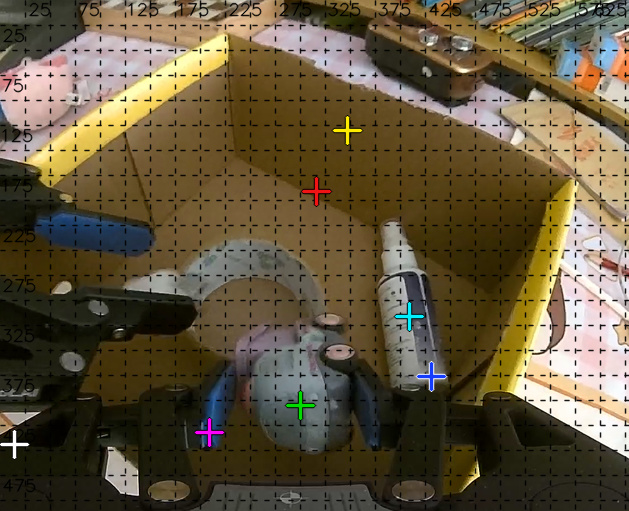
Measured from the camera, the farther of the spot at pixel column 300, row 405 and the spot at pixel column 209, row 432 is the spot at pixel column 300, row 405.
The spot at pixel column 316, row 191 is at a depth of 0.313 metres.
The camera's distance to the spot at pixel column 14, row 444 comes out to 0.057 metres.
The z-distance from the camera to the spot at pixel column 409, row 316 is 0.229 metres.
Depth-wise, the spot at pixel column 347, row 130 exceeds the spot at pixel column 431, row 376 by 0.044 metres.
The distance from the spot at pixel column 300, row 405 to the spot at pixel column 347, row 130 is 0.184 metres.
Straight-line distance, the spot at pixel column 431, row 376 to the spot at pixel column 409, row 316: 0.037 metres.
